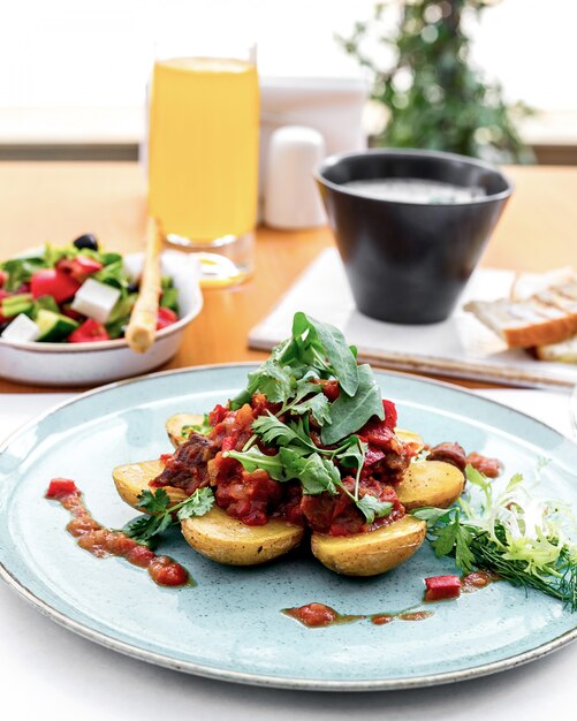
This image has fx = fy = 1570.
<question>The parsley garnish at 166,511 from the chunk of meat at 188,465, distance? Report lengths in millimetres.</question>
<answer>~24 mm</answer>
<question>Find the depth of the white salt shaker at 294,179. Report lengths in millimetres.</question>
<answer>~1114 mm</answer>
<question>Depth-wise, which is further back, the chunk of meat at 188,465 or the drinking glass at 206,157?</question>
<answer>the drinking glass</answer>
